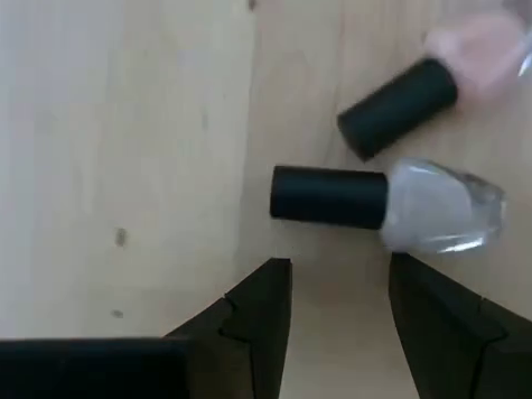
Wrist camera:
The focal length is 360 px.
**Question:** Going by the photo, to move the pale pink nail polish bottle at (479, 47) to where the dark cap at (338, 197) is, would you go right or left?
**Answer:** left

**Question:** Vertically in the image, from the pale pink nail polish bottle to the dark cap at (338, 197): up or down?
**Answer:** down

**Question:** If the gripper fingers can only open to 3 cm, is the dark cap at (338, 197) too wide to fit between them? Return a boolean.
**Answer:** false

